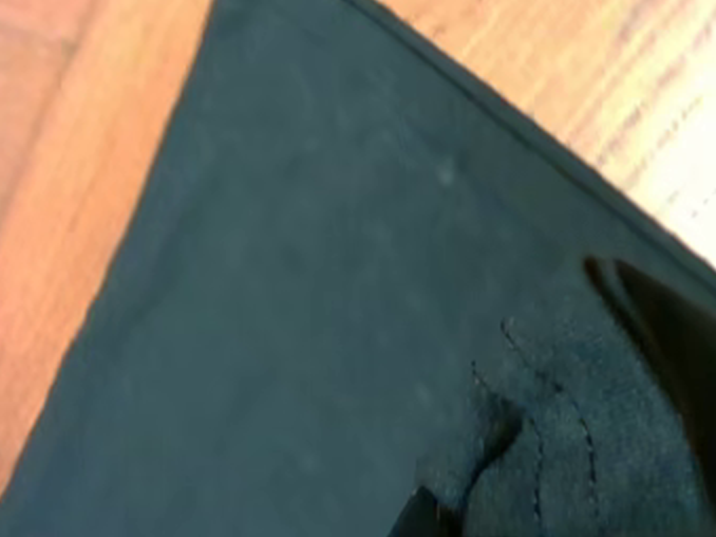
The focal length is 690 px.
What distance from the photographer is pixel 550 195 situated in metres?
0.191

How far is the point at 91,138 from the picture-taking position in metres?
0.397

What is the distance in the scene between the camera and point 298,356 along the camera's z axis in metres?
0.266

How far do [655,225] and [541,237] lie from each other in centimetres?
3.4

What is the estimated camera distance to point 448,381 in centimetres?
21.3

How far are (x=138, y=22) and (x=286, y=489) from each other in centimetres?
24.7

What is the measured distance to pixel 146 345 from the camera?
0.342 meters

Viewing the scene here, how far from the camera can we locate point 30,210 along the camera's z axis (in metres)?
0.446

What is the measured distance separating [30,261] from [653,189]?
38.4 centimetres

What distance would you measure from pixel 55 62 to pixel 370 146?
0.254 m

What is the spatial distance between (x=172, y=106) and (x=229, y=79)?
0.167ft

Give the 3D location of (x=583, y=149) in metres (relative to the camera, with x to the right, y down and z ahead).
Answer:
(0.064, -0.034, 0.186)

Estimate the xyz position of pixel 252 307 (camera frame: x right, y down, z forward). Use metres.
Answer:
(-0.041, 0.016, 0.287)

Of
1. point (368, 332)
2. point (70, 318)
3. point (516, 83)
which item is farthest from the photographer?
point (70, 318)

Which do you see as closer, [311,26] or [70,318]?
[311,26]

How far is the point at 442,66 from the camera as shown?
224 millimetres

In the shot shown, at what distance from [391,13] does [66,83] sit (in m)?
0.254

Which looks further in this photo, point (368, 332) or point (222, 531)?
point (222, 531)

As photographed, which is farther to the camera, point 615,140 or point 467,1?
point 467,1

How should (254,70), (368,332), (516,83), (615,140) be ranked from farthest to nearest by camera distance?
(254,70)
(368,332)
(516,83)
(615,140)

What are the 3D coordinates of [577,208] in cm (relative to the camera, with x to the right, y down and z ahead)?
(6.1, -1.7, 18.5)

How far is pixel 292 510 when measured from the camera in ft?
0.861

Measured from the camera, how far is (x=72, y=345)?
39.4 cm
